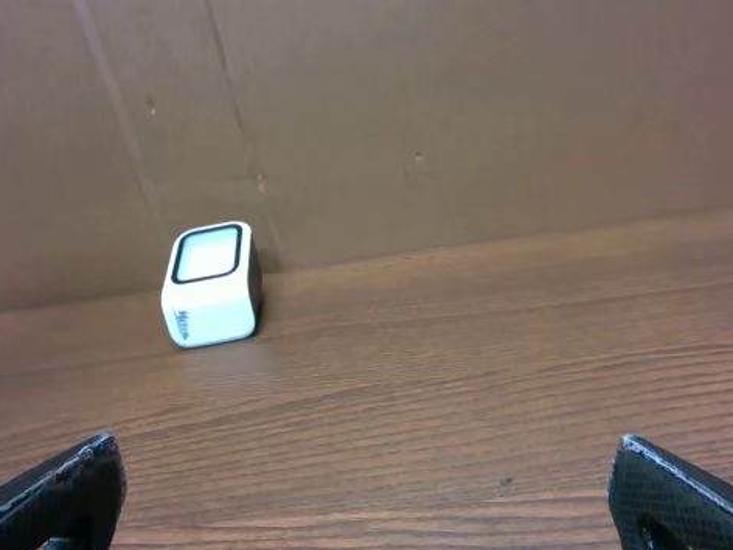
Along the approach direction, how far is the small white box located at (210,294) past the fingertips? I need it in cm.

Around 36.8 cm to go.

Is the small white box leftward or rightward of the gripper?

Should be left.

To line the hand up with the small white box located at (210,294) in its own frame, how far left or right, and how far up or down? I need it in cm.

It's 15.2 cm to the left and 14.8 cm down.

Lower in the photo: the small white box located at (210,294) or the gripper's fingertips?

In the photo, the gripper's fingertips appear lower than the small white box located at (210,294).

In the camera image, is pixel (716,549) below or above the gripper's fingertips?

In the camera image, pixel (716,549) is below the gripper's fingertips.

